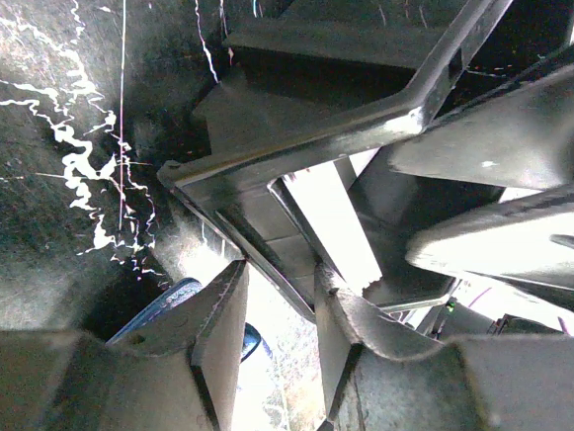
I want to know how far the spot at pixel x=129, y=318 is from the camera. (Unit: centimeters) About 14.3 cm.
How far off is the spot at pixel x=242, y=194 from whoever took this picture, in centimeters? It's about 10.7 cm away.
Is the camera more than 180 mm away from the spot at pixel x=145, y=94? No.
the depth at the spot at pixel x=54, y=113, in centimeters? It's about 10.1 cm away.
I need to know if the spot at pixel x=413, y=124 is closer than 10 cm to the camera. Yes.
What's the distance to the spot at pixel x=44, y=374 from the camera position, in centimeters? Somewhere near 3.4 cm.
